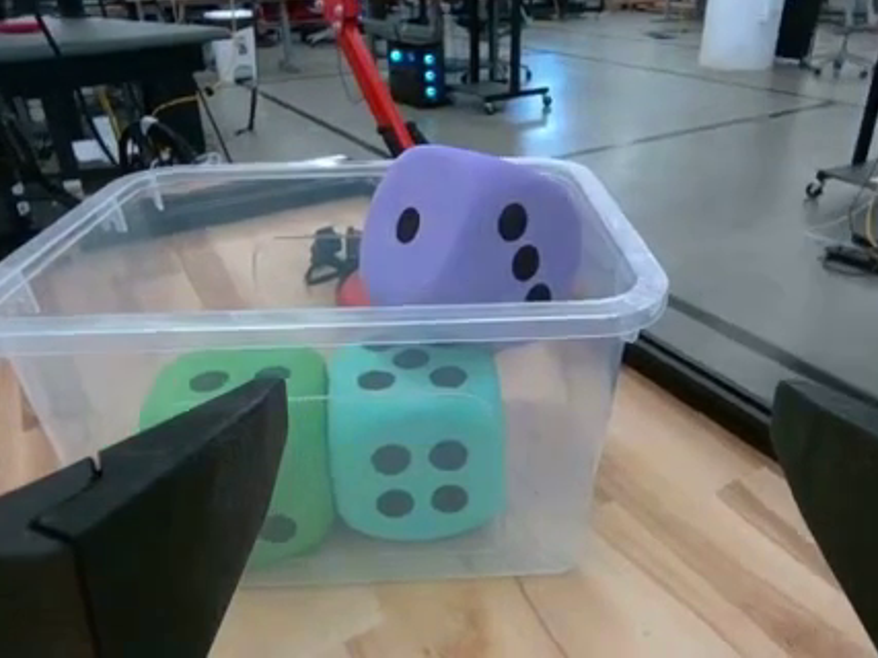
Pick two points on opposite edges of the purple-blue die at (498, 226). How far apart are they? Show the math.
Physical size ≈ 10.6 cm
Endpoints: (364, 226), (580, 226)
Apparent size = 580 - 364 = 216 px
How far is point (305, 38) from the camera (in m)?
6.293
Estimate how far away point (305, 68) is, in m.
5.859
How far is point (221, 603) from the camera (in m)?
0.086
